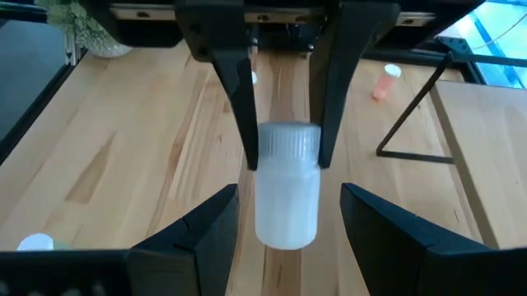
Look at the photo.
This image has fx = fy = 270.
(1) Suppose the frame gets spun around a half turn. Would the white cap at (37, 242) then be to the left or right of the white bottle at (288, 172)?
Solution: right
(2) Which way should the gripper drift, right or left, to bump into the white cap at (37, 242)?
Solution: left
